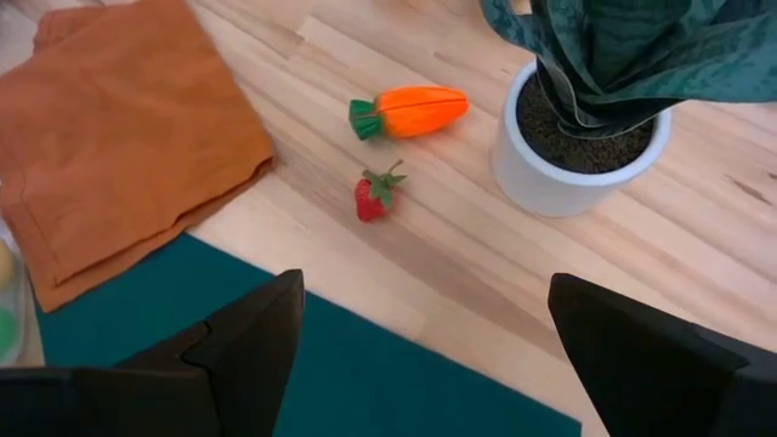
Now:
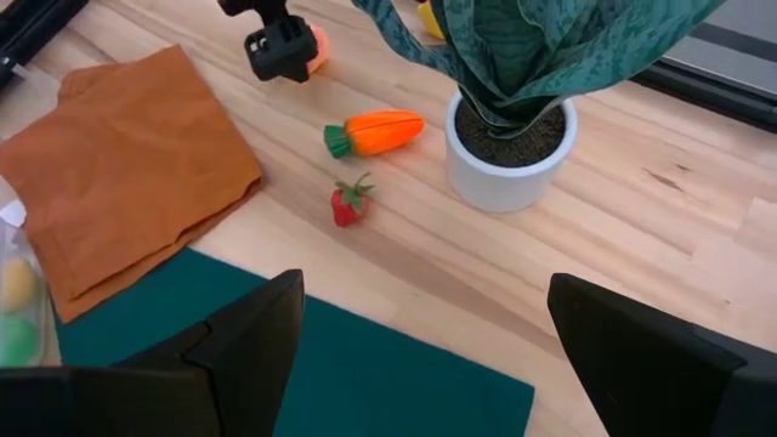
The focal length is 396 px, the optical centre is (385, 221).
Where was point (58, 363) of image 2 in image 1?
[41, 360]
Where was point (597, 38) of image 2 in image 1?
[771, 18]
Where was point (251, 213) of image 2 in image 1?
[260, 197]
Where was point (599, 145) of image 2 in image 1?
[674, 142]
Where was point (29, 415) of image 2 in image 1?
on the gripper
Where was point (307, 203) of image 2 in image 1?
[325, 190]
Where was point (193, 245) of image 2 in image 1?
[193, 231]
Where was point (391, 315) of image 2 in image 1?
[419, 328]
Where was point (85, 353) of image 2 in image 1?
[71, 348]
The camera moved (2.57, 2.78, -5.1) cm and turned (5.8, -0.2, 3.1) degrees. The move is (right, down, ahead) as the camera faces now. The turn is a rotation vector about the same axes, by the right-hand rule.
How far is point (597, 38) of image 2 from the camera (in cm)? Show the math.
In image 1: (771, 18)
Lens distortion: small
Without the rotation = (771, 18) rotated by (-5.8, 0.2, -3.1) degrees = (745, 46)
Parallax in x = 745 - 597 = 148 px
Pixels from centre = 745 - 385 = 360 px
Depth = (focal length * move right - pixels from centre * move ahead) / parallax = (396 * 2.57 - 360 * (-5.1)) / 148 = (1017.72 - (-1836)) / 148 = 2853.72 / 148 = 19.3 cm
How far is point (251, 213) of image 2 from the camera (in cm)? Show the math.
In image 1: (260, 197)
Lens distortion: small
Without the rotation = (260, 197) rotated by (-5.8, 0.2, -3.1) degrees = (262, 244)
Parallax in y = 244 - 213 = 31 px
Pixels from centre = 244 - 221 = 23 px
Depth = (focal length * move down - pixels from centre * move ahead) / parallax = (396 * 2.78 - 23 * (-5.1)) / 31 = (1100.88 - (-117.3)) / 31 = 1218.18 / 31 = 39.3 cm
